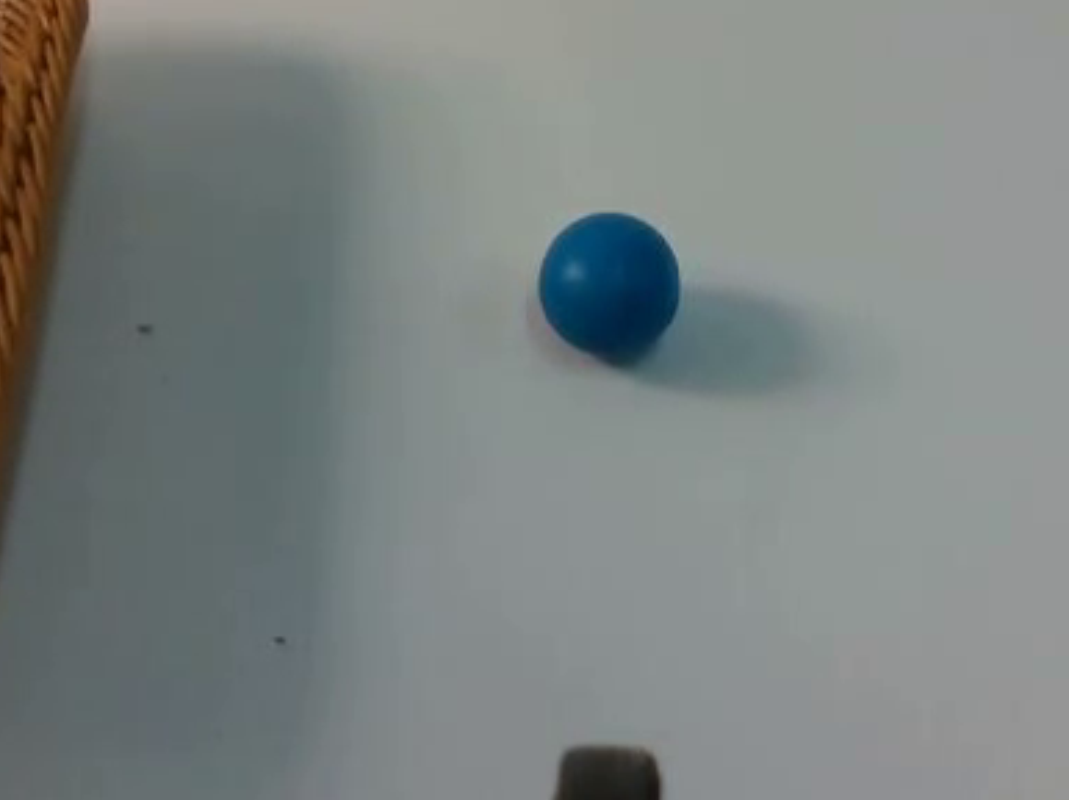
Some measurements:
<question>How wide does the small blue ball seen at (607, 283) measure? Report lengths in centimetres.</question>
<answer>4.3 cm</answer>
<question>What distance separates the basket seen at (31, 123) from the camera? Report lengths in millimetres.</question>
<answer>486 mm</answer>
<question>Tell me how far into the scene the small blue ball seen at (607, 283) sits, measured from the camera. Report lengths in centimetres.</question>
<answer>49.7 cm</answer>
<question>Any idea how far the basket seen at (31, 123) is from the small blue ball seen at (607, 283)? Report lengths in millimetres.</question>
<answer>172 mm</answer>
